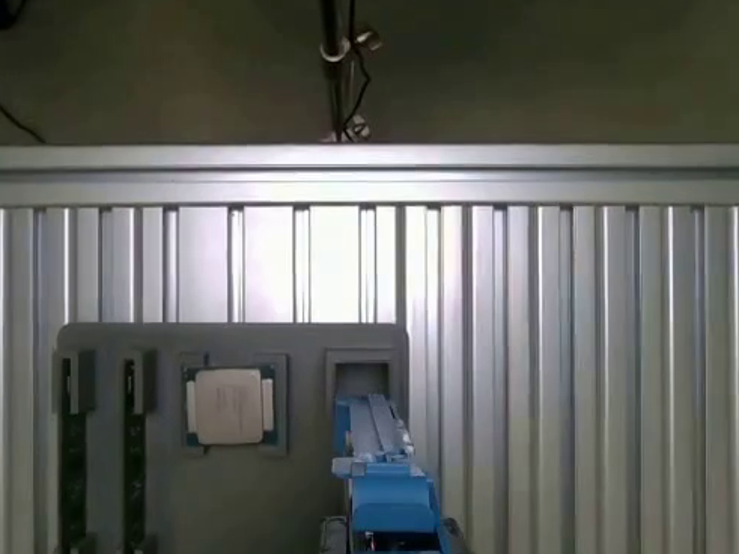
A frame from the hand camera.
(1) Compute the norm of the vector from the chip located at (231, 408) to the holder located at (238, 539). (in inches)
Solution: About 3.1 inches
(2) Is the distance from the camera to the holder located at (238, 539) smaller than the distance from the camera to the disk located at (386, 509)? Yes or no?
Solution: No
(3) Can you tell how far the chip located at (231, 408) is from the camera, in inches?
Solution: About 12.7 inches
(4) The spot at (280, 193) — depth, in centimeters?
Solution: About 35.5 centimeters
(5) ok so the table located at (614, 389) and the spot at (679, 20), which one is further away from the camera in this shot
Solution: The spot at (679, 20)
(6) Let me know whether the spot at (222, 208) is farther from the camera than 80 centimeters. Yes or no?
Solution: No
